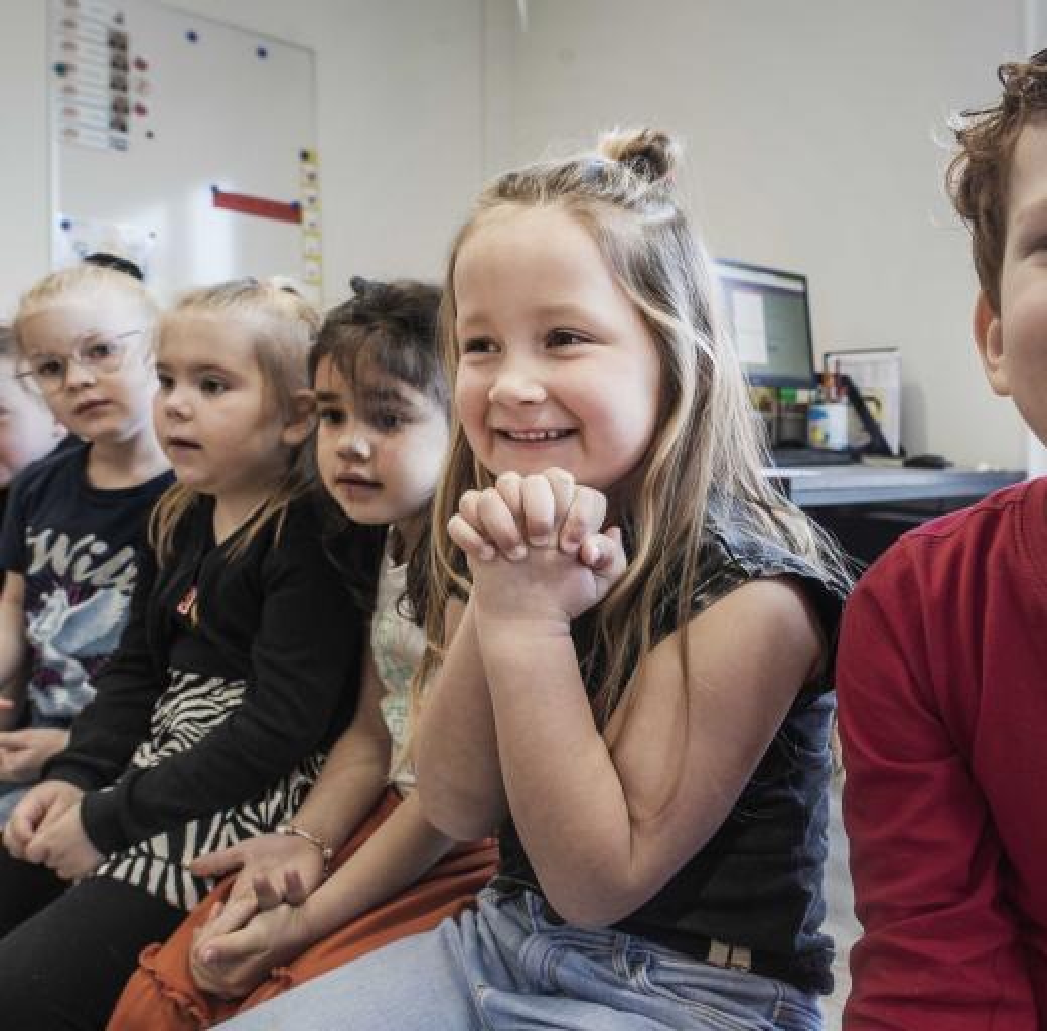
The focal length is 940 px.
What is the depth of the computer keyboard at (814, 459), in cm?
235.4
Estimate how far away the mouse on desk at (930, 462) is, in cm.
238.5
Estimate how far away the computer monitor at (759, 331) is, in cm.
260.2
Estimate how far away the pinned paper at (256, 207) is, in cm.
340.4
